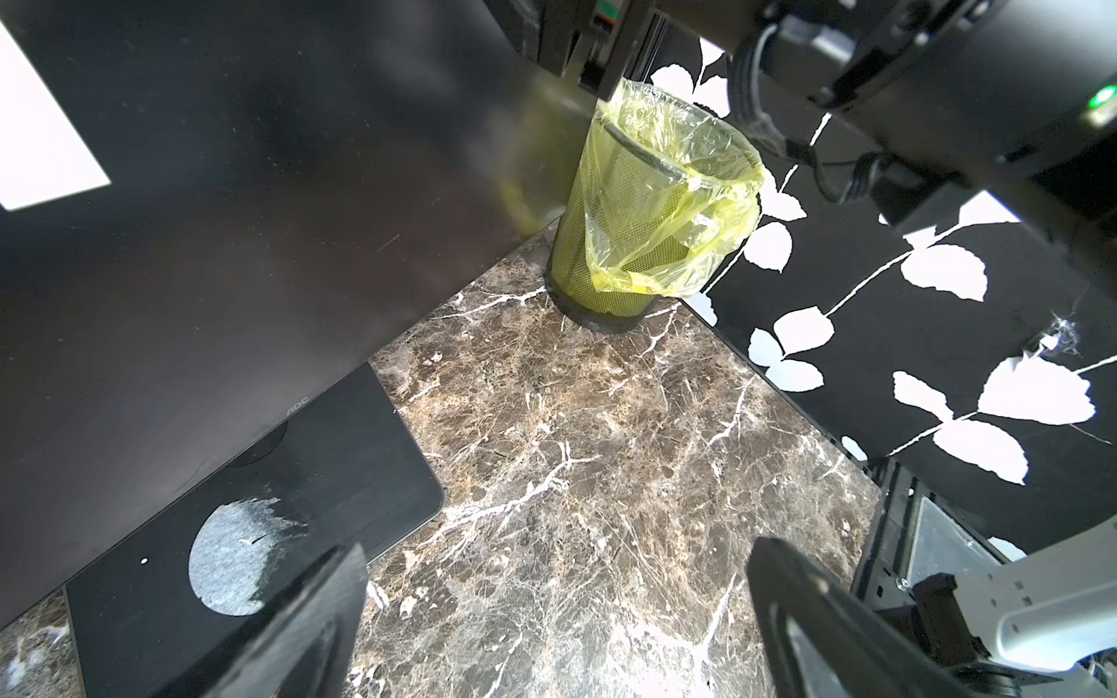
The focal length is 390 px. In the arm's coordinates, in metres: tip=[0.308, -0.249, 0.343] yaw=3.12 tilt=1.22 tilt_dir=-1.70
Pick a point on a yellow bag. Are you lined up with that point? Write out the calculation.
Yellow bag: pixel (652, 206)
Spot straight below the gripper: (443, 671)
Error right in the image ~ 0.143 m
Error up in the image ~ 0.364 m
Image right, in the arm's axes = (cos(yaw), sin(yaw)) = (cos(3.12), sin(3.12)) = (-1.000, 0.022)
Image up, in the arm's axes = (-sin(yaw), cos(yaw)) = (-0.022, -1.000)
Move = error right * image right + error up * image up = 0.143 * (-1.000, 0.022) + 0.364 * (-0.022, -1.000) = (-0.151, -0.361) m
Target = tip + move = (0.308, -0.249) + (-0.151, -0.361) = (0.157, -0.610) m
Distance to move = sqrt((-0.151)**2 + (-0.361)**2) = 0.391 m
Lined up (within 0.02 m)? 0.391 >= 0.02, so no
